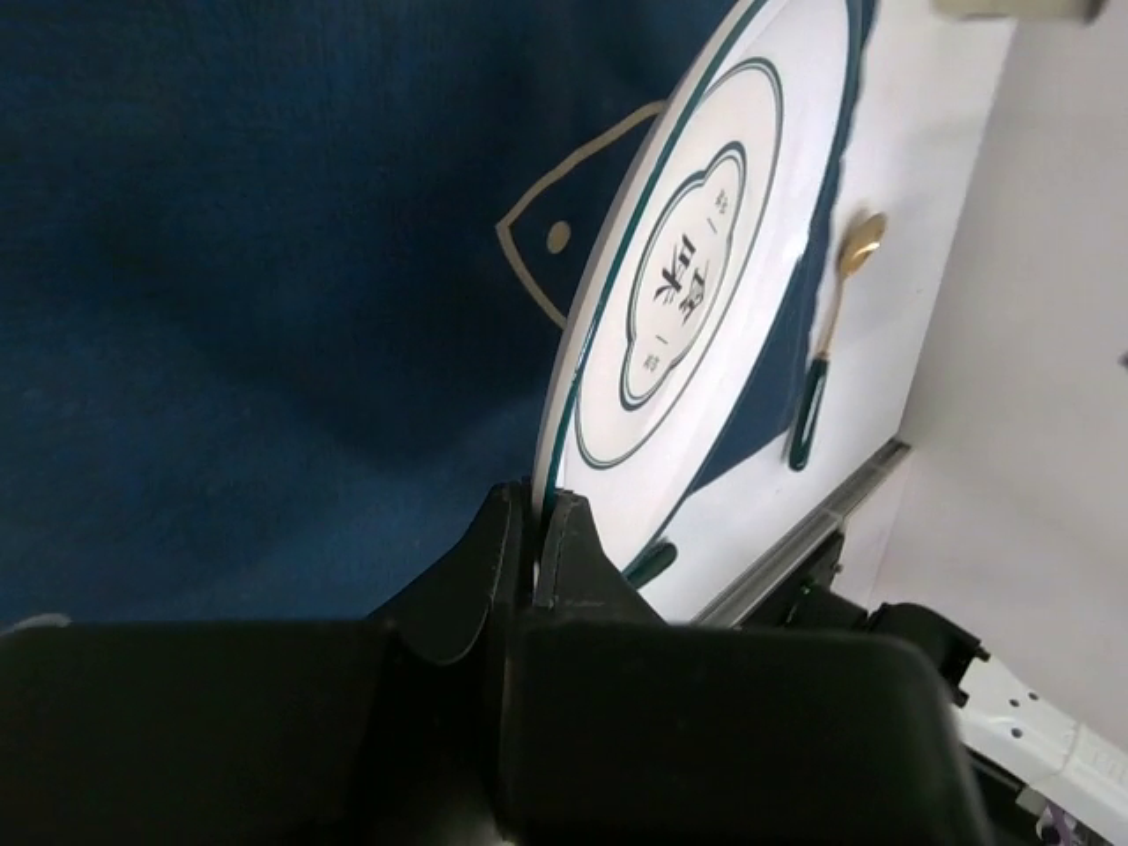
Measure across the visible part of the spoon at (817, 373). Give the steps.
Real span ≈ 17.5 cm
Endpoints: (788, 460), (870, 216)
Span in pixels = √((870 − 788)² + (460 − 216)²) = 257 px
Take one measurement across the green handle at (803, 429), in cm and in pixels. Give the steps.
Real span ≈ 8.5 cm
Endpoints: (794, 470), (822, 357)
Span in pixels = √((822 − 794)² + (470 − 357)²) = 116 px
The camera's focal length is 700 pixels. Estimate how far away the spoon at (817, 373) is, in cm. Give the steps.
Depth = focal length × real span / span in pixels = 700 × 17.5 / 257 = 47.7 cm
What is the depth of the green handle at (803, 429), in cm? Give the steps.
Depth = focal length × real span / span in pixels = 700 × 8.5 / 116 = 51.3 cm
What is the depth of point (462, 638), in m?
0.07
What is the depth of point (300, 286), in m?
0.18
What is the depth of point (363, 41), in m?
0.17
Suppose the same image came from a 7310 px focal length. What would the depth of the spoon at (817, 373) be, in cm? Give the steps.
Depth = focal length × real span / span in pixels = 7310 × 17.5 / 257 = 497.8 cm
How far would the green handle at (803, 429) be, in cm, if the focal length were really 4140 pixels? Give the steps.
Depth = focal length × real span / span in pixels = 4140 × 8.5 / 116 = 303.4 cm
